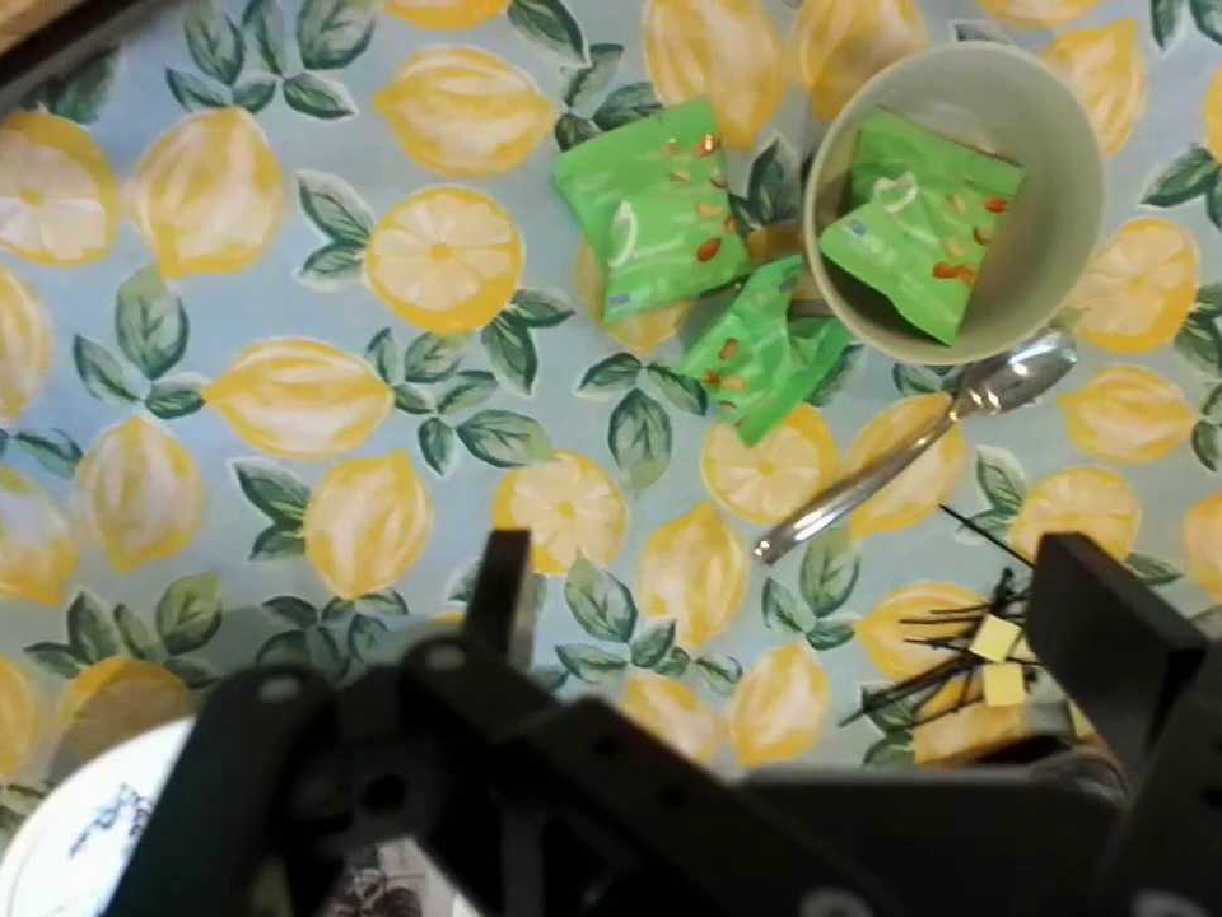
What width must the gripper clear to close on the green nut packet @ (933,189)?
(a) 29 millimetres
(b) 73 millimetres
(c) 46 millimetres
(d) 114 millimetres
Answer:
b
open gripper how much for the shiny green packet @ (639,180)?
(a) 120 millimetres
(b) 76 millimetres
(c) 189 millimetres
Answer:
b
distance camera the shiny green packet @ (639,180)
(a) 170 millimetres
(b) 775 millimetres
(c) 467 millimetres
(d) 282 millimetres
Answer:
c
